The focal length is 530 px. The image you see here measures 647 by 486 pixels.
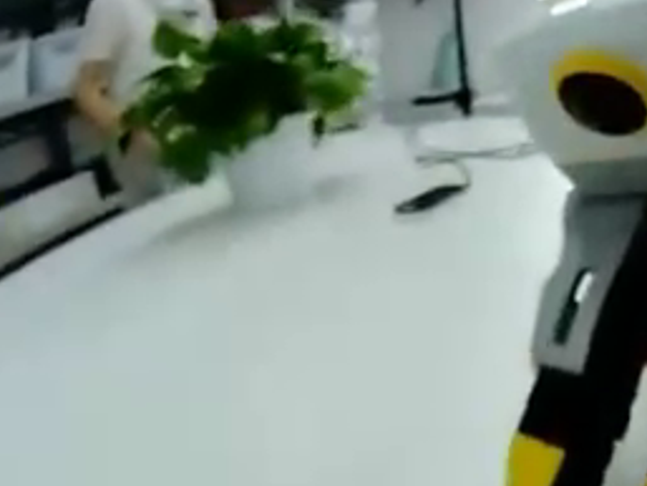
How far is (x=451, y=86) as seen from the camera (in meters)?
2.060

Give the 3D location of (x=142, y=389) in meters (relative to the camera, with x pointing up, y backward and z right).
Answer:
(-0.084, -0.329, -0.122)

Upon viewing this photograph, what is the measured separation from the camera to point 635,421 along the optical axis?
186mm

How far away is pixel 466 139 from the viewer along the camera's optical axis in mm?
1192

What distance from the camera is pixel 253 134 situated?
72.8 cm

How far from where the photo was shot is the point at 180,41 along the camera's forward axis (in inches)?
30.23

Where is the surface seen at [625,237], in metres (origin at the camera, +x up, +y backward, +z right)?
(0.004, -0.141, 0.087)

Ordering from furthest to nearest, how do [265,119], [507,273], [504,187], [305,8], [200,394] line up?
[305,8], [265,119], [504,187], [507,273], [200,394]

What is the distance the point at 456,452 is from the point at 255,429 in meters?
0.103

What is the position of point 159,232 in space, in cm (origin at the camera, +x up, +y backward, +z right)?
(2.7, -85.0, -26.7)

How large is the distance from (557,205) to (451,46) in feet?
5.458

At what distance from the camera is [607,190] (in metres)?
0.148

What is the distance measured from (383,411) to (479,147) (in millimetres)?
891

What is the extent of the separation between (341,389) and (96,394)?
18.6 centimetres

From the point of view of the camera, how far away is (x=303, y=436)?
0.777 feet

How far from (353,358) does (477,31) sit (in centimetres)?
541.4

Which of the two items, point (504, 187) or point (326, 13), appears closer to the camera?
point (504, 187)

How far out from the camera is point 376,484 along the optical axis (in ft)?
0.634

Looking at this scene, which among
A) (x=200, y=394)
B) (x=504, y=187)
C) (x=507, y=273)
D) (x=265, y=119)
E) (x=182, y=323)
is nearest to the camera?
(x=200, y=394)

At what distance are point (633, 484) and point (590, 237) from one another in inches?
3.64

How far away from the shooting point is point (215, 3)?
3.239m

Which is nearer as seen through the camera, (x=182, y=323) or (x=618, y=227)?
(x=618, y=227)

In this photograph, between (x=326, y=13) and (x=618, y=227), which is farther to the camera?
(x=326, y=13)
